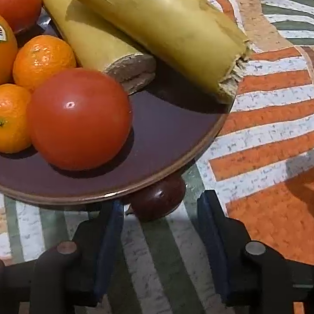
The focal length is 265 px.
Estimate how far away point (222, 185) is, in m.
0.132
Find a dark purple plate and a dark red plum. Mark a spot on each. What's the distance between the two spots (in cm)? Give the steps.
Dark purple plate: at (175, 129), depth ≈ 13.5 cm
Dark red plum: at (158, 200), depth ≈ 11.5 cm
Difference across the image ≈ 3.3 cm
Depth difference = 13.5 - 11.5 = 2.0 cm
Total distance = sqrt(difference across the image^2 + depth difference^2) = sqrt(3.3^2 + 2.0^2) = 3.9 cm
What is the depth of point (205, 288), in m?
0.097
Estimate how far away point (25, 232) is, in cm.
10.6
